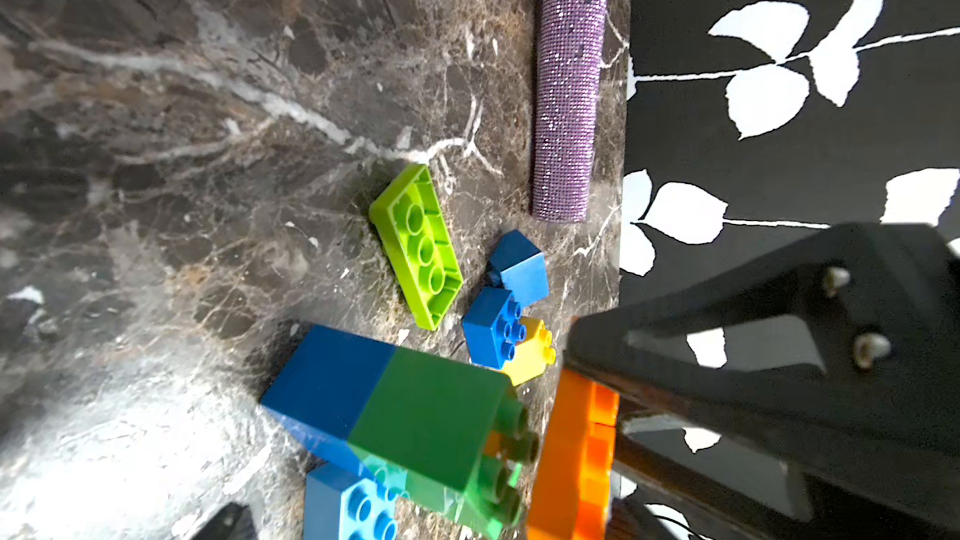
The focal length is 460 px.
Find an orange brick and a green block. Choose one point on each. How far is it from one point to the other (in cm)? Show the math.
Orange brick: pixel (569, 495), depth ≈ 10.0 cm
Green block: pixel (405, 215), depth ≈ 18.9 cm
Gap in the image plane ≈ 7.6 cm
Depth gap = 18.9 - 10.0 = 8.9 cm
Straight-line distance = sqrt(gap in the image plane^2 + depth gap^2) = sqrt(7.6^2 + 8.9^2) = 11.7 cm
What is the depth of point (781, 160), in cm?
55.1
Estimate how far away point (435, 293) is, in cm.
21.4
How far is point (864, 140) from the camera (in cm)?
50.6
